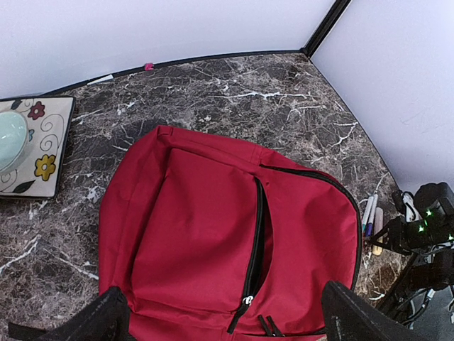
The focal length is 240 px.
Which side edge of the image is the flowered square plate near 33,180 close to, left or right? left
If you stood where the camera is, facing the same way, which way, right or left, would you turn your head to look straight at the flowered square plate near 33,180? left
